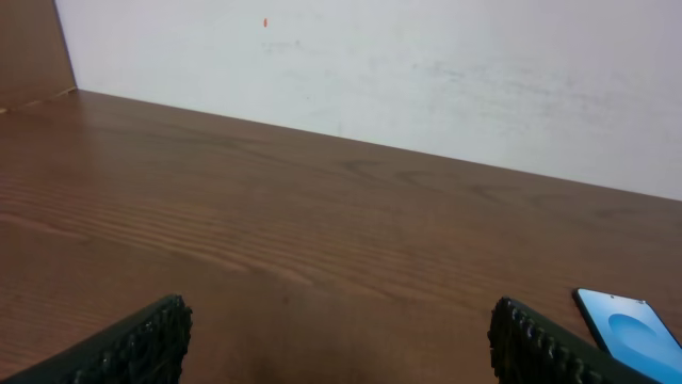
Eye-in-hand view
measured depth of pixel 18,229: 32.2cm
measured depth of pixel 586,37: 50.0cm
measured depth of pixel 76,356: 6.1cm
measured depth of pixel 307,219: 40.3cm
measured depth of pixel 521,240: 43.0cm
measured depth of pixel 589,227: 48.4cm
